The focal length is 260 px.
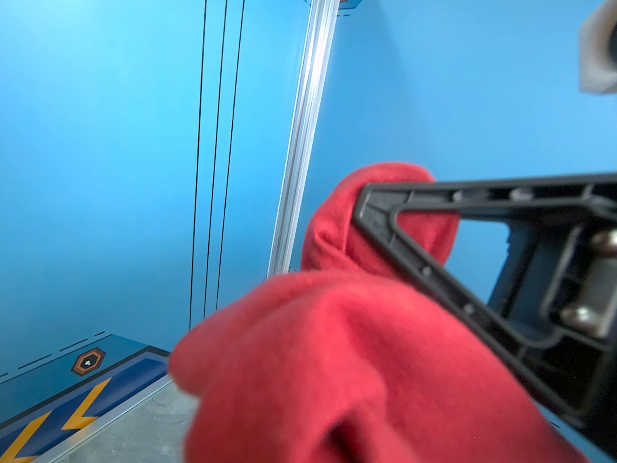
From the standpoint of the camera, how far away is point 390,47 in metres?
0.519

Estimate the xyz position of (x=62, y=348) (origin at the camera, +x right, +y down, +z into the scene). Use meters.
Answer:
(-0.378, 0.168, 0.379)

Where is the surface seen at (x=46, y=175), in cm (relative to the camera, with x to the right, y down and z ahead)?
(-32.2, -6.4, 29.9)

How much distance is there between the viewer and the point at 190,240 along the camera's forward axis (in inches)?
19.91

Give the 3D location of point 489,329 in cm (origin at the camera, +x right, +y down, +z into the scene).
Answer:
(5.5, 2.8, 8.3)

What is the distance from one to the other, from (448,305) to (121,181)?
43.9 centimetres

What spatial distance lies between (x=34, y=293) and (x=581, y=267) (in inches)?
20.26

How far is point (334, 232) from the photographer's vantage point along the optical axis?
9.9 cm

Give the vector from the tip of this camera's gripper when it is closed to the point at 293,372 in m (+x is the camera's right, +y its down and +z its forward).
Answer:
(0.003, -0.021, -0.039)

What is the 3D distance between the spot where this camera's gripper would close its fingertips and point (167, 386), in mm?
574

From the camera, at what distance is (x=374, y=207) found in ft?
0.318

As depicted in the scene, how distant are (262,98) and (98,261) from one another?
407 mm

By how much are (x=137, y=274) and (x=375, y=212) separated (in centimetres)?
47.6

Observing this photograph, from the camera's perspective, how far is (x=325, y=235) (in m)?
0.101

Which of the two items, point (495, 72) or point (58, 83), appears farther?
point (495, 72)

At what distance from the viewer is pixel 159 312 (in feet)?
1.649

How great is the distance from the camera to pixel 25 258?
0.308 metres

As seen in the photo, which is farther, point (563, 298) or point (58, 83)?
point (58, 83)

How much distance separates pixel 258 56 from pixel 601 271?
557mm

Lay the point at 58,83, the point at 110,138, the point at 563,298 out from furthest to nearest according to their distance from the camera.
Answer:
the point at 110,138 → the point at 58,83 → the point at 563,298

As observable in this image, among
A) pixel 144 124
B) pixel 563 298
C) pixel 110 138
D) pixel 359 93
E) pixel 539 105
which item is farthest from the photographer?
pixel 359 93

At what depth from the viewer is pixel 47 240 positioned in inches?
12.61

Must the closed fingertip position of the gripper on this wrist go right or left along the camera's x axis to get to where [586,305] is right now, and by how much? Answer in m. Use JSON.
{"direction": "right", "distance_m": 0.081}

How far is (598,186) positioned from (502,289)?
39 mm

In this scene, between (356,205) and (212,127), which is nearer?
(356,205)

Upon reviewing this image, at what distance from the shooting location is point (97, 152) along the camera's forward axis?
333 millimetres

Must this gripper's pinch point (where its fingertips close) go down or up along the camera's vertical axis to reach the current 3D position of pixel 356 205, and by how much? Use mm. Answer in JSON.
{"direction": "up", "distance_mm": 58}
